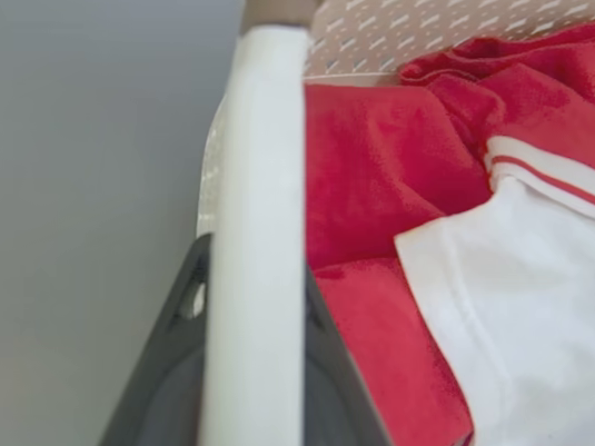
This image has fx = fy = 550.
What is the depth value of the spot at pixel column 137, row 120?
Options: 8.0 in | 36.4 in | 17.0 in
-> 8.0 in
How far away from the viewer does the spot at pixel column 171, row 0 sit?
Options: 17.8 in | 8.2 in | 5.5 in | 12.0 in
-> 8.2 in
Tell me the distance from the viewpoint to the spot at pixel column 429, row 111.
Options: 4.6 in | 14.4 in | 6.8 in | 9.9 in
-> 6.8 in
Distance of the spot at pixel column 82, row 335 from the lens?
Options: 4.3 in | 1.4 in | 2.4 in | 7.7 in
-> 7.7 in
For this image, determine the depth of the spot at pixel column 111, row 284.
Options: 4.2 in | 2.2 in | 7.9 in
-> 7.9 in
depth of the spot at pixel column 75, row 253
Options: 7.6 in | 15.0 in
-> 7.6 in
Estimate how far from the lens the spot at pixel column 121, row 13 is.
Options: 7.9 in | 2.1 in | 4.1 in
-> 7.9 in
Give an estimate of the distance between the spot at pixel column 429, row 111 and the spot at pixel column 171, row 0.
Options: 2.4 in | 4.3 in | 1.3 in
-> 4.3 in
